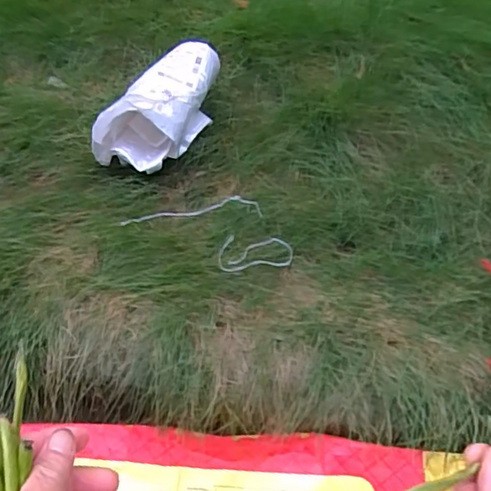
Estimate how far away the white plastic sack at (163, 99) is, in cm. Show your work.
Opposite edges: (101, 165), (217, 52)
Physical size ~ 28.8 cm
Apparent size = sqrt((217 - 101)**2 + (165 - 52)**2) = 162 px
Focal length ~ 550 px
Depth = focal length * physical size / apparent size = 550 * 28.8 / 162 = 97.8 cm
